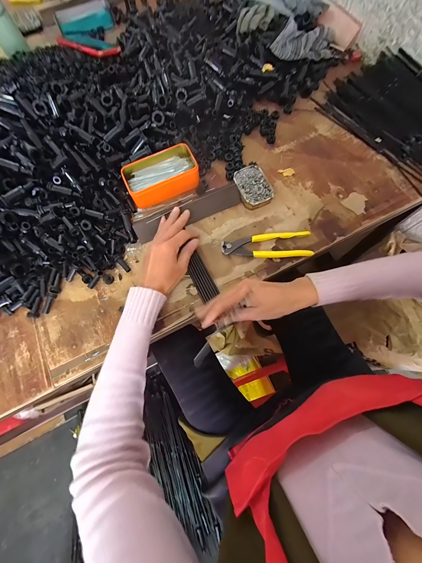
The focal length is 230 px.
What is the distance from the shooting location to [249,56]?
52.2 cm

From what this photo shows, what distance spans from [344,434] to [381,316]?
0.472m

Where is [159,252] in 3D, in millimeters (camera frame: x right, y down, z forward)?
(-85, -47, 380)

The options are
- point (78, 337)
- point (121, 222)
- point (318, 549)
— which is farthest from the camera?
point (121, 222)

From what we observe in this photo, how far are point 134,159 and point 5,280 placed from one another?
0.325 m

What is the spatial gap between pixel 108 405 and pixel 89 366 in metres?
0.118

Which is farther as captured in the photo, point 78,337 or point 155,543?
point 78,337

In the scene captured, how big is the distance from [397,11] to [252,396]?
47.16 inches

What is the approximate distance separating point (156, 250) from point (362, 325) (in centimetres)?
59.8

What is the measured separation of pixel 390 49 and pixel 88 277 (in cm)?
76.6

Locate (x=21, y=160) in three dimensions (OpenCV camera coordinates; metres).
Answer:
(-0.348, -0.221, 0.426)

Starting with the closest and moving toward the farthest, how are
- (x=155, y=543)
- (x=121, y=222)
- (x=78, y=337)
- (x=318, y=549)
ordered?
(x=318, y=549) → (x=155, y=543) → (x=78, y=337) → (x=121, y=222)

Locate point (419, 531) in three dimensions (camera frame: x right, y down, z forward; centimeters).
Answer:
(12.6, 15.1, 14.1)

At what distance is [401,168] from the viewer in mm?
463

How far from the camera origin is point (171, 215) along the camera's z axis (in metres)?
0.429

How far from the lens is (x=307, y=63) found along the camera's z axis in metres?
0.526

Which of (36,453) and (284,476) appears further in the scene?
(36,453)

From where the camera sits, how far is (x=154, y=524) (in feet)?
0.704

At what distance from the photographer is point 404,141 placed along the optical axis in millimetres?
467

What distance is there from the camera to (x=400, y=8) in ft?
1.486

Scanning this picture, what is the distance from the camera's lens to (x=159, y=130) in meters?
0.473

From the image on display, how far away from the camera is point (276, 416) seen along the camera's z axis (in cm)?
43.8

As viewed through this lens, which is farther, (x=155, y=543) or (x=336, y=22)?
(x=336, y=22)
